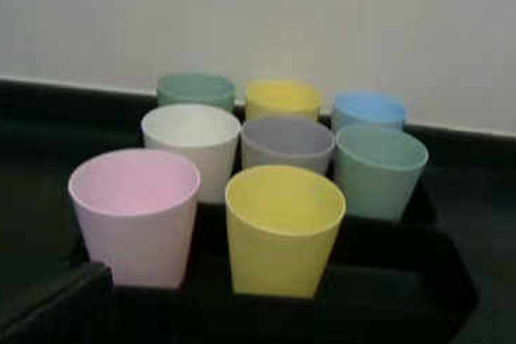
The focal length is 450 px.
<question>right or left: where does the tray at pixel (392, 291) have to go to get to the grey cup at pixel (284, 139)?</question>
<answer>Left.</answer>
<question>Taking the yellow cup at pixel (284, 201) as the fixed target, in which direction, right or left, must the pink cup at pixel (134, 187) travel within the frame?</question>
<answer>Right.</answer>
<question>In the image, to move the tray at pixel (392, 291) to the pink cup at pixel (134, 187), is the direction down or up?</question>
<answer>Up.</answer>
